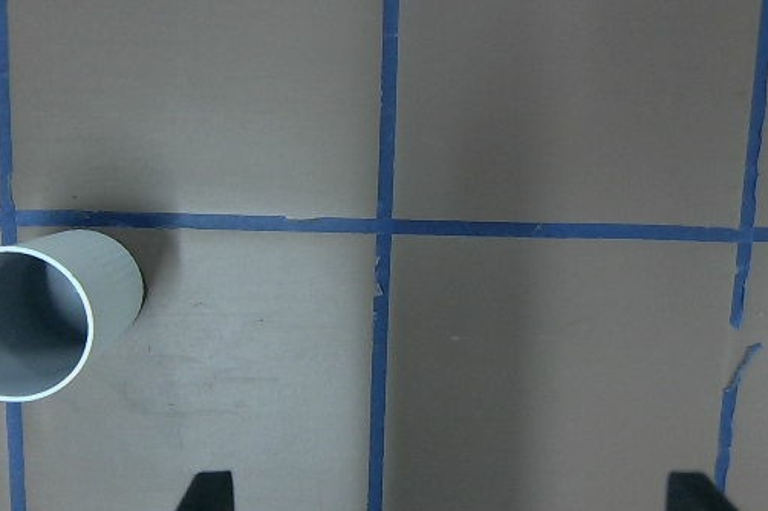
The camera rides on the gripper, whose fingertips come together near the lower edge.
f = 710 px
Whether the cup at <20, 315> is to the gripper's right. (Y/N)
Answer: N
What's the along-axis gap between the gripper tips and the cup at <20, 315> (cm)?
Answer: About 28.1 cm along the axis.
